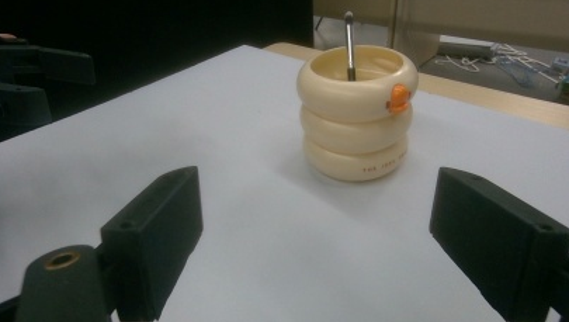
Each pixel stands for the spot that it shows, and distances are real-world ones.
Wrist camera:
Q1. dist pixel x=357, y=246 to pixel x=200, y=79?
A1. 15.8 inches.

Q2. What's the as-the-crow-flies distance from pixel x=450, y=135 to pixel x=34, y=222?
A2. 17.1 inches.

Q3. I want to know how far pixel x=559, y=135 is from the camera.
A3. 12.2 inches.

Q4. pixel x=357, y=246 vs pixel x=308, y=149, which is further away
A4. Pixel x=308, y=149.

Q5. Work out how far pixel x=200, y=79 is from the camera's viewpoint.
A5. 20.4 inches.

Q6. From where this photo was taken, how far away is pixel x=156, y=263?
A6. 2.7 inches.

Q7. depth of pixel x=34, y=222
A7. 11.7 inches.

